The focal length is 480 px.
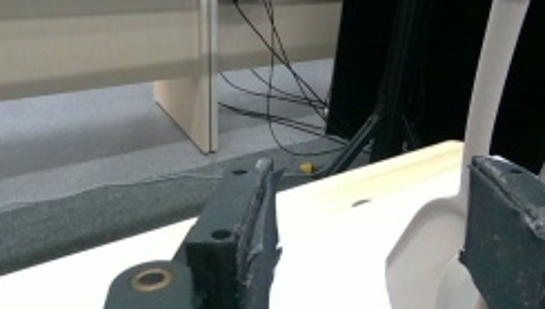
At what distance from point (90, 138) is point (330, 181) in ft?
4.911

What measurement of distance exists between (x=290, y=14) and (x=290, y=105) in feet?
1.902

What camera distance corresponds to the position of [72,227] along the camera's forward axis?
142.0 centimetres

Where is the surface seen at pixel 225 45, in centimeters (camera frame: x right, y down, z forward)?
(-15.1, -36.3, 164.2)

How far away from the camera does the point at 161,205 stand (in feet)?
5.026

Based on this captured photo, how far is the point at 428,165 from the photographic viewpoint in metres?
0.619

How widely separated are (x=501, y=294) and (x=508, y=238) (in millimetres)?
11

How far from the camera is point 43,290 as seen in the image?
417mm

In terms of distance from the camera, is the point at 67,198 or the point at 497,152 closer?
the point at 497,152

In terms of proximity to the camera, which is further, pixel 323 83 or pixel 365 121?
pixel 323 83

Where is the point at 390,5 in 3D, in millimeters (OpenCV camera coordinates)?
(349, -441, 1396)

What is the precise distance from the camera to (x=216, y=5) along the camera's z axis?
5.094 feet

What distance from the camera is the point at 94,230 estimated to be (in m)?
1.415

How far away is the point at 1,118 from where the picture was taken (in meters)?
1.980

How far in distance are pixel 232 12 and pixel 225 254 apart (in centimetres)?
159.1

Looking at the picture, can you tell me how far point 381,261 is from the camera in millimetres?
438

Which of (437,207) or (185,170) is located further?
(185,170)
